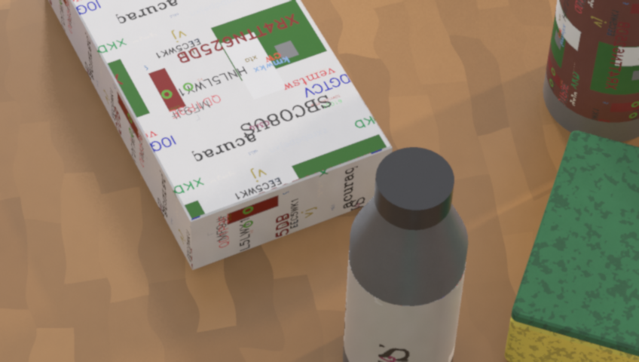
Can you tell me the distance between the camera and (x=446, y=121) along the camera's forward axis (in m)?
1.02

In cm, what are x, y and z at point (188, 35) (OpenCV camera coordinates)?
(-6.0, -6.6, 99.9)

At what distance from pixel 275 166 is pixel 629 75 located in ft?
0.53

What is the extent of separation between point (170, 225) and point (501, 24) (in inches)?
7.76

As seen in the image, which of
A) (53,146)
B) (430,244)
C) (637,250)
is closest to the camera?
(430,244)

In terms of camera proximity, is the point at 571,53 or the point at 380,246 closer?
the point at 380,246

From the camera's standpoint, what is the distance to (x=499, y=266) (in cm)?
97.2

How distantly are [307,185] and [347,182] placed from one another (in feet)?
0.07

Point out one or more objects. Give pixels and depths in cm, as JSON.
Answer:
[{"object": "bottle", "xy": [406, 264], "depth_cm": 85.0}]

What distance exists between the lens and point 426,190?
83.5 cm

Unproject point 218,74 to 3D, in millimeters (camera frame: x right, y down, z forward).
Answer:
(-45, -48, 986)

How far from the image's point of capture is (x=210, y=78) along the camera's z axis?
98.4 cm

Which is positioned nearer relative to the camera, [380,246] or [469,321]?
[380,246]

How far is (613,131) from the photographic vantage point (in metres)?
1.01

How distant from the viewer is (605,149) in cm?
96.5

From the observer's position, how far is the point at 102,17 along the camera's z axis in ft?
3.29

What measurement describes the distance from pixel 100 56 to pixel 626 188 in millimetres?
242

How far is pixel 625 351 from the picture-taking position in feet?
2.98
